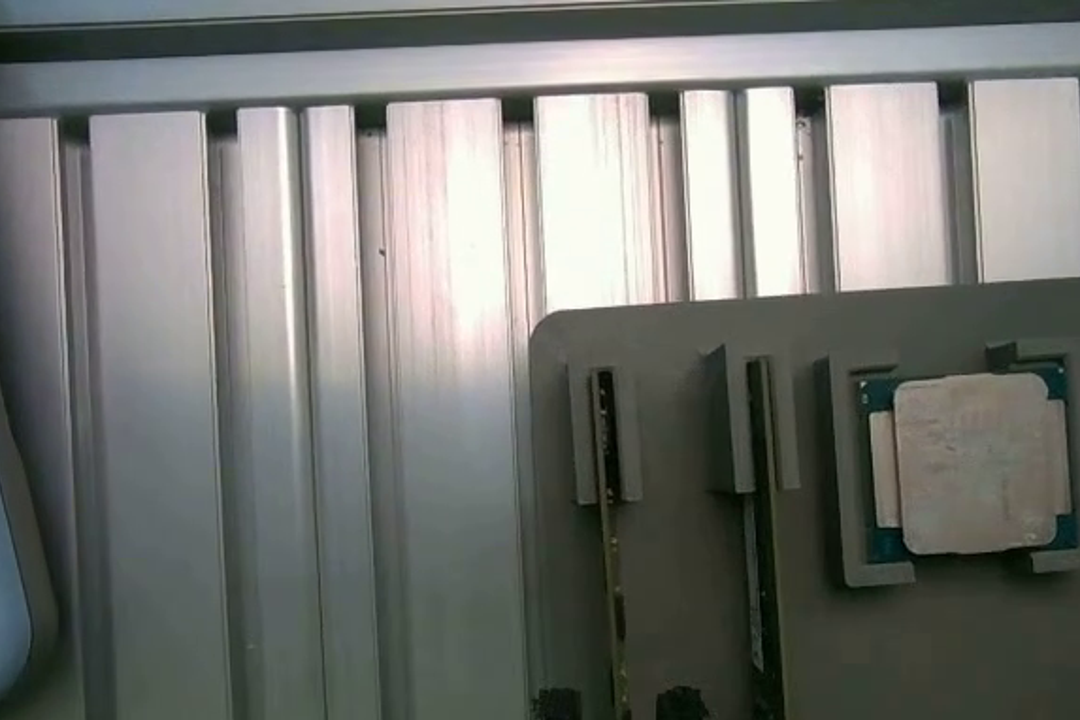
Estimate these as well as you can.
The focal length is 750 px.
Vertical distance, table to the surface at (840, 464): 18 mm
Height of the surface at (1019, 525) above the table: 21 mm
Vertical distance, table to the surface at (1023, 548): 17 mm
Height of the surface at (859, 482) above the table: 18 mm
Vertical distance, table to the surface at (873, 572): 18 mm
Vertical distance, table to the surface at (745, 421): 29 mm
